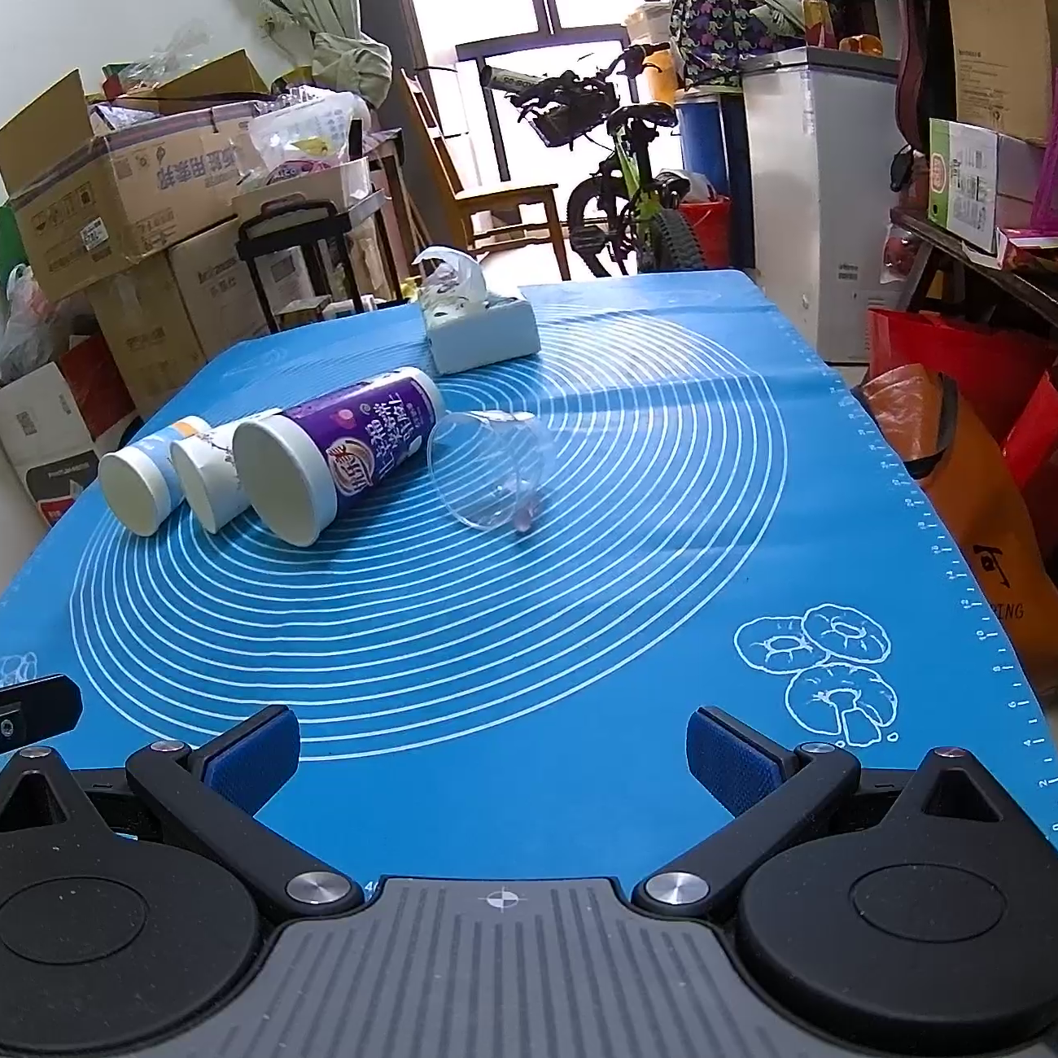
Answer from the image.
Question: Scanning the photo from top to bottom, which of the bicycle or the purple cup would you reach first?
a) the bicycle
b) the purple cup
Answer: a

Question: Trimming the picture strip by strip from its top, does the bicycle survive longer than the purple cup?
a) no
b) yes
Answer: a

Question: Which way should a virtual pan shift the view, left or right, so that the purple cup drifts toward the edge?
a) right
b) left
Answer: a

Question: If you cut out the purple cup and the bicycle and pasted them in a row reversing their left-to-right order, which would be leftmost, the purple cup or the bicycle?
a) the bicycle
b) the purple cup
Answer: a

